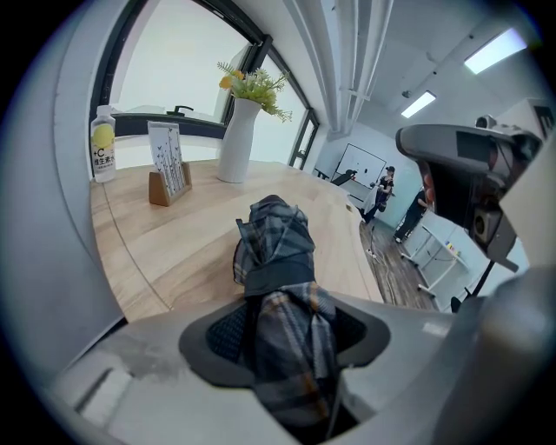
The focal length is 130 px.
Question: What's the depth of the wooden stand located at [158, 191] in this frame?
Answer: About 17.5 cm

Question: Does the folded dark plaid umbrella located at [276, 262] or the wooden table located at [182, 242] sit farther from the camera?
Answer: The wooden table

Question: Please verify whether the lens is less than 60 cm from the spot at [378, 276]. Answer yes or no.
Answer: No

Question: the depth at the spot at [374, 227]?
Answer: About 279.7 cm

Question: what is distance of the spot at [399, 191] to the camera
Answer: About 260.3 cm

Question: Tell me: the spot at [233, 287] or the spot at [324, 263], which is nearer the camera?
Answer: The spot at [233, 287]

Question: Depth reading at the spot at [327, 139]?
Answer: About 287.9 cm

